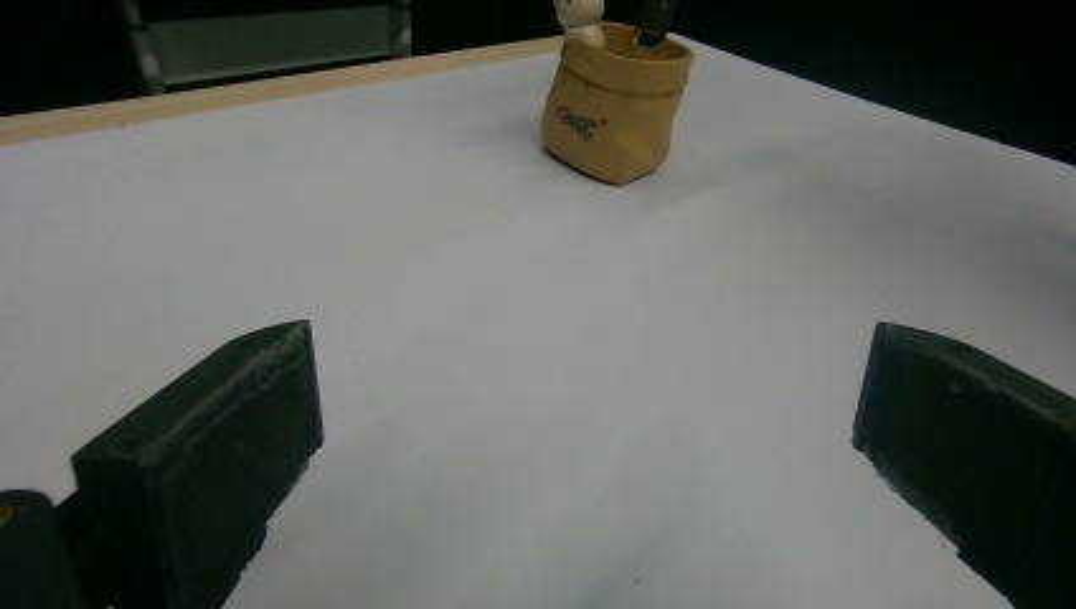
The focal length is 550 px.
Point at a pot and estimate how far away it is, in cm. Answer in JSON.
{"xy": [615, 107], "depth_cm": 31.8}
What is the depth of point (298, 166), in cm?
32.0
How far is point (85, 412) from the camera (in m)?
0.18
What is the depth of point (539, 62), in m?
0.52
